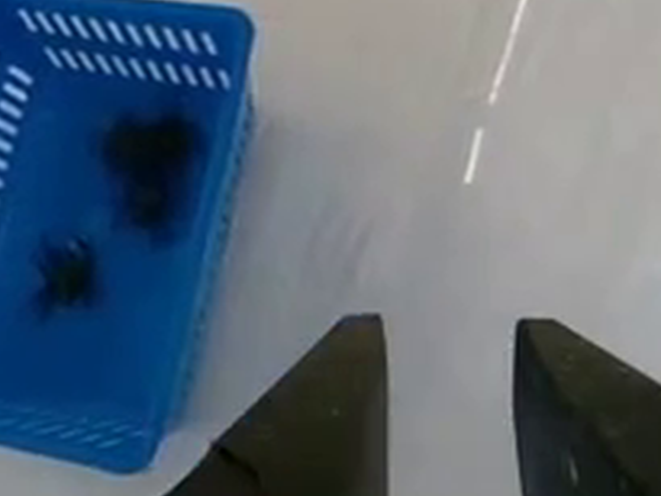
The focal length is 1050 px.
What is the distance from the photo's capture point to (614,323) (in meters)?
0.357

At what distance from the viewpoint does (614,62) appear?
0.376m

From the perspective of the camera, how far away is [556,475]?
0.087 m

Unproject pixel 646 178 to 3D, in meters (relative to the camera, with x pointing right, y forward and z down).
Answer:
(0.112, 0.365, -0.025)

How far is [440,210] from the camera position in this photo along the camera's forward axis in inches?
14.84

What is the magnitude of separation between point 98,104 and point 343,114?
96 mm

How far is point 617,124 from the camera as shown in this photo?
0.371m

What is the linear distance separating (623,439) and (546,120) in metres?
0.311

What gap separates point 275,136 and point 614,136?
0.125m

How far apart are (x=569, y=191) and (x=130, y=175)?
16.3cm

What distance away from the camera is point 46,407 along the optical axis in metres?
0.383

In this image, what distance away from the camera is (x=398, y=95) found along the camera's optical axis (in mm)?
389

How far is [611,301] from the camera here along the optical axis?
359 mm

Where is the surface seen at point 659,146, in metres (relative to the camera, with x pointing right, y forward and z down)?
(0.117, 0.367, -0.036)

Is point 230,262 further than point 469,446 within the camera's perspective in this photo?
Yes

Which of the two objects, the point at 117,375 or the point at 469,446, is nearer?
the point at 469,446
